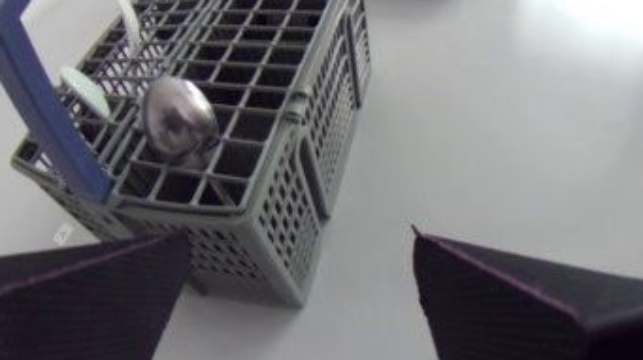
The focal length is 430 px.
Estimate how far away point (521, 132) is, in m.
0.294
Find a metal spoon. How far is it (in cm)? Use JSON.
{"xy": [183, 117], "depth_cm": 14.9}
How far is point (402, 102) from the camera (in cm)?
33.0
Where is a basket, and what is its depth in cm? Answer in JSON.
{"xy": [225, 89], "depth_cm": 18.8}
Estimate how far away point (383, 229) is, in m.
0.263
